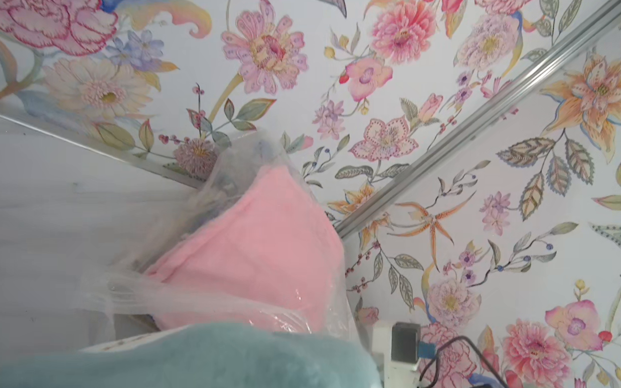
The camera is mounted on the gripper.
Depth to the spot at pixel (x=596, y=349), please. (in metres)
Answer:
Estimated at 0.527 metres.
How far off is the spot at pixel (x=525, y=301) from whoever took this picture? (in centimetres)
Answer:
63.2 centimetres, roughly.
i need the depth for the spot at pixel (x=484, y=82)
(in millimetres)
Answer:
The camera is 758 millimetres from the spot at pixel (x=484, y=82).
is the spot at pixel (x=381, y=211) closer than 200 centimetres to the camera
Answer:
Yes.
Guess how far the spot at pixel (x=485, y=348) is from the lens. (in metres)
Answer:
Close to 0.659 metres.
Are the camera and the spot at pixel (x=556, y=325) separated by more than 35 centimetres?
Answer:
Yes.
